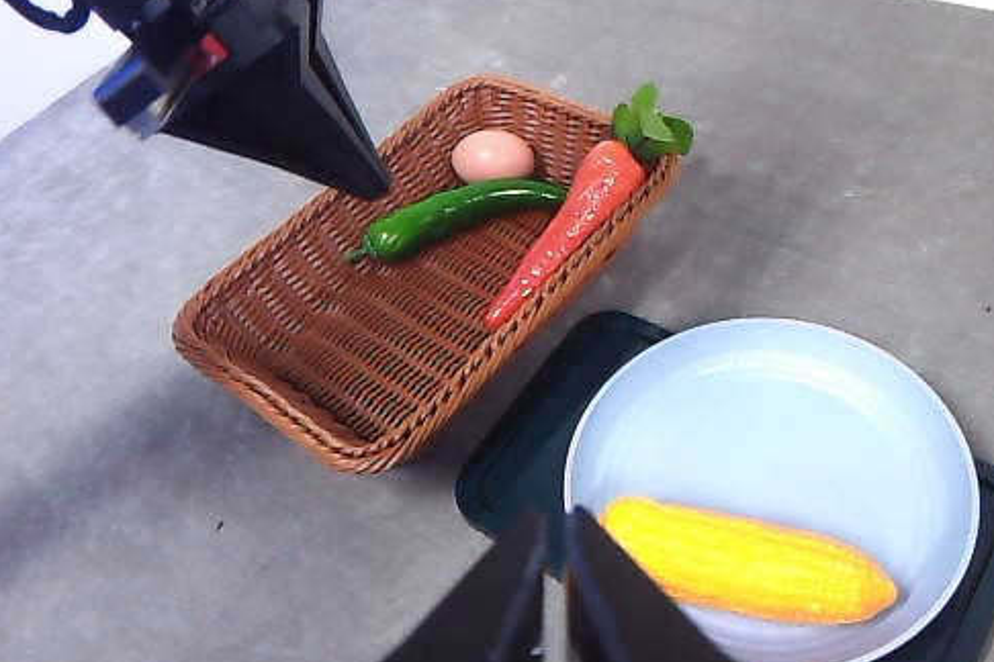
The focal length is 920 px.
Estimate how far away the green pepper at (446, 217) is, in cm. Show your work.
Actual size ≈ 13.4 cm
Edge pixels: (360, 245), (551, 184)
Apparent size = √((551 - 360)² + (245 - 184)²) = 201 px
Distance = focal length · actual size / apparent size = 920 · 13.4 / 201 = 61.3 cm
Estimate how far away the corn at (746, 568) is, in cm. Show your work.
Actual size ≈ 4.1 cm
Edge pixels: (738, 611), (756, 521)
Apparent size = √((756 - 738)² + (611 - 521)²) = 92 px
Distance = focal length · actual size / apparent size = 920 · 4.1 / 92 = 41.0 cm
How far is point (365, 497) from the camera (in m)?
0.52
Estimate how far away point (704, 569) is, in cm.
41.9
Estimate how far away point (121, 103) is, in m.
0.35
